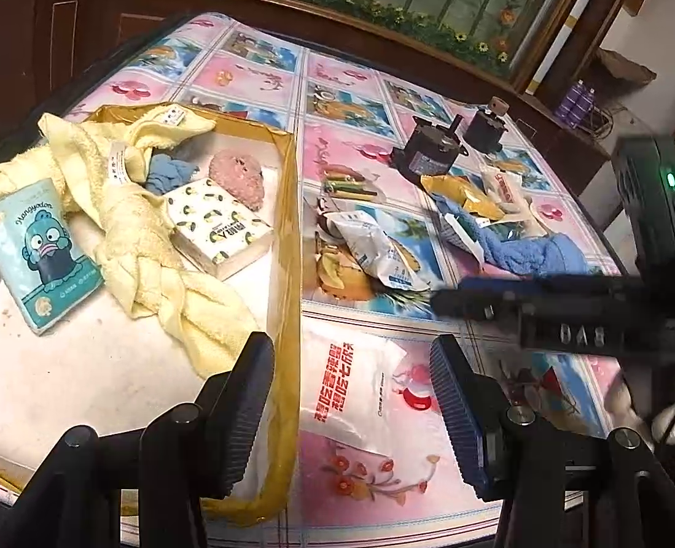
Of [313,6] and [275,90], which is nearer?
[275,90]

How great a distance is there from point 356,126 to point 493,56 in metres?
1.278

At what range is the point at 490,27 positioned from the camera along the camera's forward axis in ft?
4.092

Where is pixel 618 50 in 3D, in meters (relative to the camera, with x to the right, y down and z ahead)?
(1.467, -1.150, 1.309)

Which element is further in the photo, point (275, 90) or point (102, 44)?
point (102, 44)

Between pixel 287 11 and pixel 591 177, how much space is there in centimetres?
158.8

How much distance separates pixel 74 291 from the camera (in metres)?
0.172

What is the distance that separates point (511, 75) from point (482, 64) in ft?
0.508

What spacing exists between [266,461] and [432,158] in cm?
33.6

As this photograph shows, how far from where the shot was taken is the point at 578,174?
5.035 feet

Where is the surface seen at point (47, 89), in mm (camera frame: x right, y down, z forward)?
(-1178, -715, 1050)

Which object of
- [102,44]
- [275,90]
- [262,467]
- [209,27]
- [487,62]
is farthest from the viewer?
[487,62]

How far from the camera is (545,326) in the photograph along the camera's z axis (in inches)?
6.30

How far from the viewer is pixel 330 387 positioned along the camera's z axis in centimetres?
21.8

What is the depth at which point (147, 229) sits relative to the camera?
19.1 cm

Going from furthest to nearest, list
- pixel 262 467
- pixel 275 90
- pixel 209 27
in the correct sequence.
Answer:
pixel 209 27 → pixel 275 90 → pixel 262 467

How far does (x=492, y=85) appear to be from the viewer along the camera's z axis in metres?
1.343

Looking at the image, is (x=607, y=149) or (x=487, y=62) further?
(x=607, y=149)

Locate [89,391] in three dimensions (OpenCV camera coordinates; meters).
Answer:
(-0.128, 0.063, 0.159)

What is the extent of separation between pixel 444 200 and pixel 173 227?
24.3 centimetres

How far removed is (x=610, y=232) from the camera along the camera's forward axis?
127.6 centimetres

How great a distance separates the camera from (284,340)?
175 mm
